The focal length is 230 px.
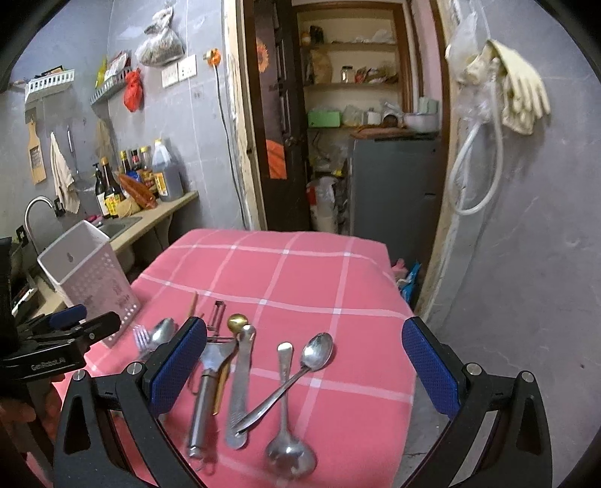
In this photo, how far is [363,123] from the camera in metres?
1.599

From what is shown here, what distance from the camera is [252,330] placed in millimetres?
276

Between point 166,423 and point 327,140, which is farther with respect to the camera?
point 327,140

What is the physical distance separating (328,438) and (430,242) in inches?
34.05

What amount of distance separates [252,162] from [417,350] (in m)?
0.793

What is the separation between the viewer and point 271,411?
6.98 inches

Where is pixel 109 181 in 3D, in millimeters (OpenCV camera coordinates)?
(-786, -293, 666)

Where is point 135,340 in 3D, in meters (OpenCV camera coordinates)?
(-0.251, 0.132, 0.262)

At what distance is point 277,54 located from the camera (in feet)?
3.542

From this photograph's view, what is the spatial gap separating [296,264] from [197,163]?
26.06 inches

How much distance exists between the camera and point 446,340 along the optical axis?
79.4cm

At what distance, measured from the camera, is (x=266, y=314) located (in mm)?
296

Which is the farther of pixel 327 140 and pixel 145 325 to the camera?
pixel 327 140

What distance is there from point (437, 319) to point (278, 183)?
129.2 cm

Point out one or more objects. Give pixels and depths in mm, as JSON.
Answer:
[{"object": "open doorway", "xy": [357, 150], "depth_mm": 942}, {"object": "counter", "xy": [169, 210], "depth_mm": 696}]

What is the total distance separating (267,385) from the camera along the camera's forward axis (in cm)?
20.5

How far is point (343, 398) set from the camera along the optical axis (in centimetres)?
18.2

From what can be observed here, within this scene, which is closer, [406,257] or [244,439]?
[244,439]
